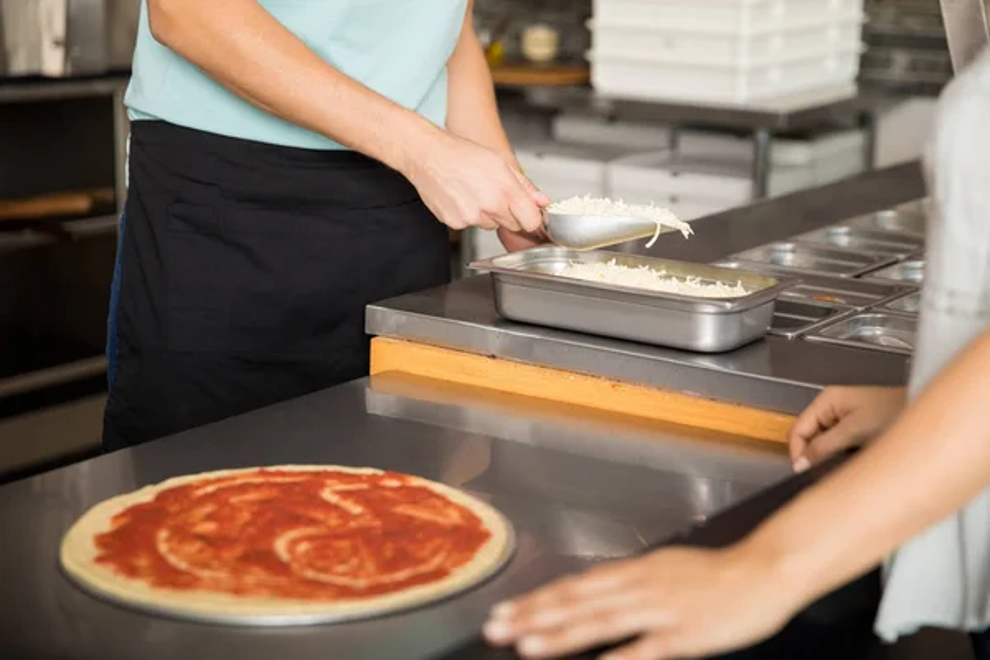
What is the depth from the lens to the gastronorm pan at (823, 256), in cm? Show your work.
Opposite edges: (727, 261), (898, 256)
True size parallel to the image plane ≈ 26.3 cm
Size in pixels = √((898 - 727)² + (261 - 256)²) = 171 px
Focal length ≈ 1590 px
Distance from the camera = focal length × true size / size in pixels = 1590 × 26.3 / 171 = 244.5 cm
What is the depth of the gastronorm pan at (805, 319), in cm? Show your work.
Opposite edges: (775, 302), (851, 312)
True size parallel to the image plane ≈ 9.8 cm
Size in pixels = √((851 - 775)² + (312 - 302)²) = 77 px
Distance from the camera = focal length × true size / size in pixels = 1590 × 9.8 / 77 = 202.4 cm
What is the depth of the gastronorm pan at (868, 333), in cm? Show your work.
Opposite edges: (806, 335), (913, 350)
True size parallel to the image plane ≈ 13.6 cm
Size in pixels = √((913 - 806)² + (350 - 335)²) = 108 px
Distance from the camera = focal length × true size / size in pixels = 1590 × 13.6 / 108 = 200.2 cm
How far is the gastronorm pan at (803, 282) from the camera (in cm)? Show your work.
Opposite edges: (716, 263), (910, 292)
True size parallel to the image plane ≈ 27.0 cm
Size in pixels = √((910 - 716)² + (292 - 263)²) = 196 px
Distance from the camera = focal length × true size / size in pixels = 1590 × 27.0 / 196 = 219.0 cm
